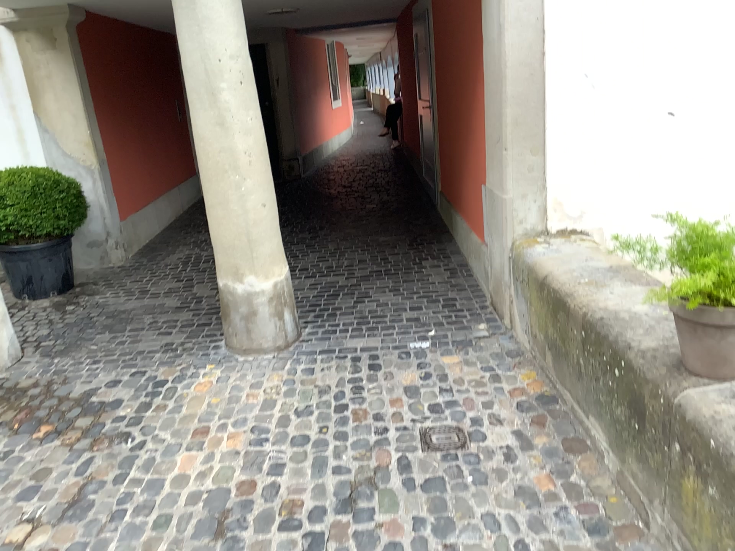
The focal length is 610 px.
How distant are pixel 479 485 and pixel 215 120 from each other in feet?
7.06

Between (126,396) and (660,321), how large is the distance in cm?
264

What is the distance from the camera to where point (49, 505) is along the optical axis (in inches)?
96.7

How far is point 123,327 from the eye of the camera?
4281 millimetres

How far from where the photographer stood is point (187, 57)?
3.07 m

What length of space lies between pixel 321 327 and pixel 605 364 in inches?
84.8

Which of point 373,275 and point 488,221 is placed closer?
point 488,221

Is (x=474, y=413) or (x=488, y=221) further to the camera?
(x=488, y=221)

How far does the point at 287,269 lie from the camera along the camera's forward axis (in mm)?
3561

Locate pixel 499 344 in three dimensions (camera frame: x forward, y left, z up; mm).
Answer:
(3529, -801, -397)

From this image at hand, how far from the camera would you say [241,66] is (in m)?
3.14

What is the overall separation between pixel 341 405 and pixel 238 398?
21.9 inches

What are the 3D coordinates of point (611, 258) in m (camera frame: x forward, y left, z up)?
(3.10, -1.27, 0.09)

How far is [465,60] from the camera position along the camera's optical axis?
4.24 meters

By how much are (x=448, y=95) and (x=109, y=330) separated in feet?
10.4

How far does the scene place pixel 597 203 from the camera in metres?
3.26

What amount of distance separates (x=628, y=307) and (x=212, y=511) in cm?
184

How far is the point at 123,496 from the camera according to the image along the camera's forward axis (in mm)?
2469

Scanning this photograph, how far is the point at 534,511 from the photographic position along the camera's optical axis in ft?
7.27

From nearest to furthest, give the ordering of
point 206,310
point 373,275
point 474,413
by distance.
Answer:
1. point 474,413
2. point 206,310
3. point 373,275

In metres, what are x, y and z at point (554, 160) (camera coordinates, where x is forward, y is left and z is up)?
(3.20, -1.01, 0.60)

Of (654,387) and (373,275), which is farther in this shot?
(373,275)

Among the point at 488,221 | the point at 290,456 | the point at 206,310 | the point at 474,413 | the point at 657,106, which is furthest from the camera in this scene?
the point at 206,310
